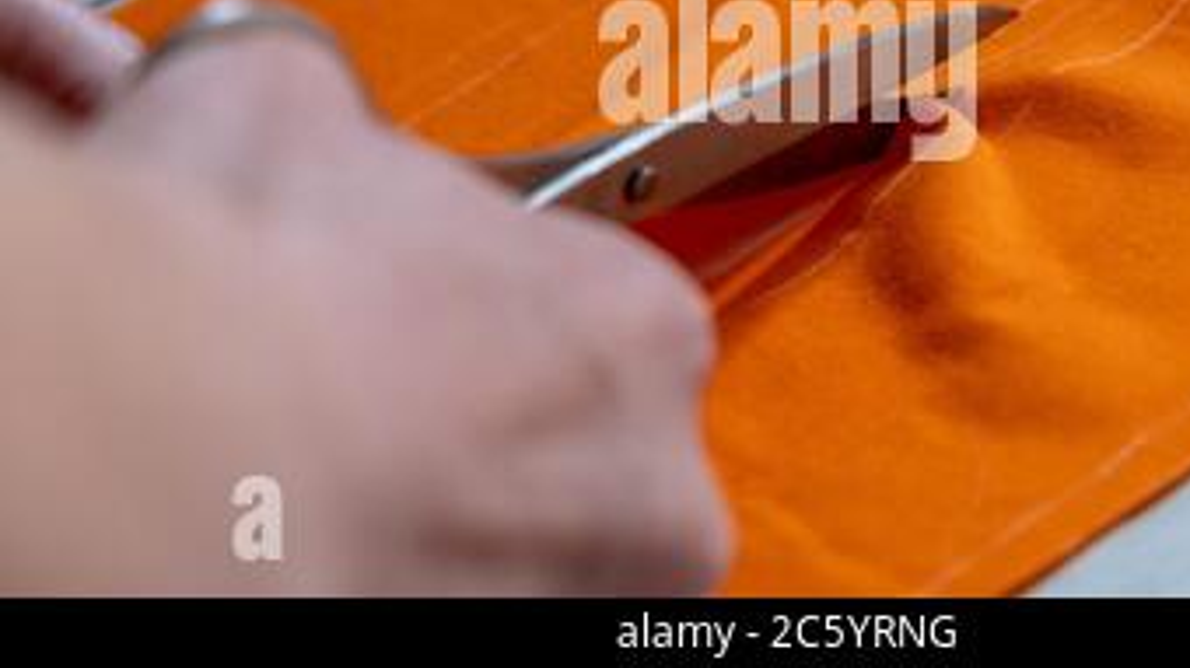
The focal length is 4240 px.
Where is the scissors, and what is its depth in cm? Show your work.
Location: (694, 131)
Edges: (148, 61), (1002, 26)
Size in the image = √((1002 − 148)² + (61 − 26)²) = 855 px
Real size ≈ 17.5 cm
Distance = focal length × real size / size in the image = 4240 × 17.5 / 855 = 86.8 cm
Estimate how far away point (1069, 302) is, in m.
0.883
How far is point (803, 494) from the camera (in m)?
0.850
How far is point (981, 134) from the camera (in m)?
0.939
